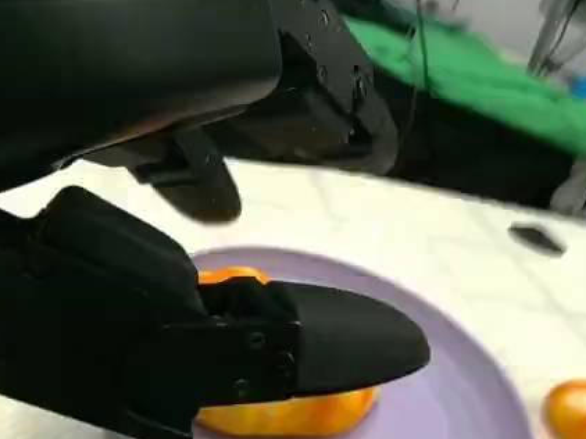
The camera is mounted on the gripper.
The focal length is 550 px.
- What distance is the bread at (283, 416) from the camera at?
- 22.9 centimeters
- what is distance between the bread at (283, 416) and the surface at (357, 263)
- 20.3 centimeters
- So is the surface at (561, 329) further from the camera than 19 centimeters, would you say?
- yes
- Find how much deeper the surface at (513, 36) is than the surface at (447, 21) in this image.
- 55.8 centimeters
- depth from camera for the surface at (504, 424)
- 27.2 centimeters
- the depth at the surface at (460, 338)?
- 31.8 centimeters
- Is it the surface at (357, 263) or the surface at (432, 11) that's closer to the camera?
- the surface at (357, 263)
- What's the length of the vector from the surface at (513, 36) to the surface at (447, 21)?
- 70.1 centimeters
